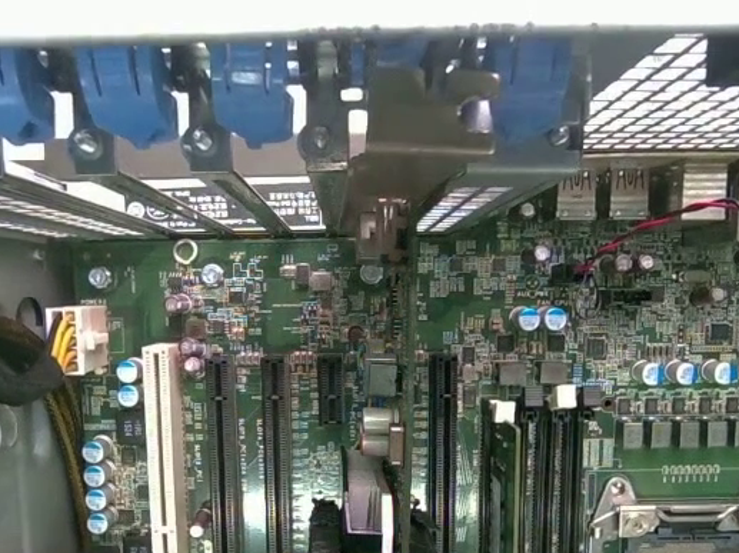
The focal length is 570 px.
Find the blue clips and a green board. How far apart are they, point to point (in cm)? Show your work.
Blue clips: at (122, 87), depth ≈ 8.3 cm
Green board: at (315, 313), depth ≈ 20.8 cm
Gap in the image plane ≈ 3.4 cm
Depth gap = 20.8 - 8.3 = 12.5 cm
Total distance = sqrt(gap in the image plane^2 + depth gap^2) = sqrt(3.4^2 + 12.5^2) = 13.0 cm
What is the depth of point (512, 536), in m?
0.205
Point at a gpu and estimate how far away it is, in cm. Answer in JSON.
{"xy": [370, 500], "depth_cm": 13.6}
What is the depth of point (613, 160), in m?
0.172
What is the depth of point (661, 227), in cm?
20.1
